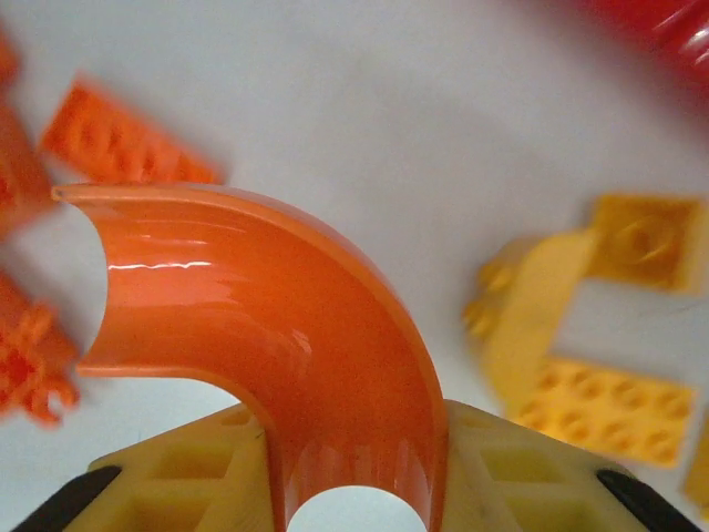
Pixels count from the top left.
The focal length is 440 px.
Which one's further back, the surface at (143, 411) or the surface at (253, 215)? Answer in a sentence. In terms of distance to the camera, between the surface at (143, 411) and the surface at (253, 215) the larger belongs to the surface at (143, 411).
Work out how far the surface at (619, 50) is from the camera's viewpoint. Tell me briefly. The depth of the surface at (619, 50) is 16.1 cm.
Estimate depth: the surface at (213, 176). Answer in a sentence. The range from the camera to the surface at (213, 176) is 16.5 cm.
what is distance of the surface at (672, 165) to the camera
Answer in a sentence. From the viewpoint of this photo, the surface at (672, 165) is 16.2 cm away.
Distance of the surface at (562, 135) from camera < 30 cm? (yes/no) yes
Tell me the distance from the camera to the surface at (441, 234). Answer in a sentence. The range from the camera to the surface at (441, 234) is 16.8 cm.
